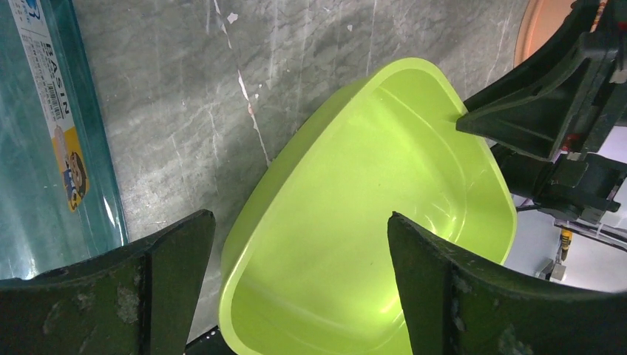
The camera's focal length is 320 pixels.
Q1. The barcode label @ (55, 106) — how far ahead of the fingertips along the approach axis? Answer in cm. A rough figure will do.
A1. 5 centimeters.

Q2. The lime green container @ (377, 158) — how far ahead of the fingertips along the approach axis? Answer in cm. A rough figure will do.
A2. 16 centimeters.

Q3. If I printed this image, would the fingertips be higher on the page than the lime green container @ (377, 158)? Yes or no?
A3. No.

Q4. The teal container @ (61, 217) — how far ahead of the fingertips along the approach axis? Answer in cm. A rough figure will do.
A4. 3 centimeters.

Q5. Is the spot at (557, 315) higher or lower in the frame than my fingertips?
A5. Lower.

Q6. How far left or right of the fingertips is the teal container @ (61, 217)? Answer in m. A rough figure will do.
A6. 0.17 meters to the left.

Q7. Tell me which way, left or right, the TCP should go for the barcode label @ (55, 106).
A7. Left.

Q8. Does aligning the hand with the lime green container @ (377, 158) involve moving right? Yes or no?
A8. Yes.

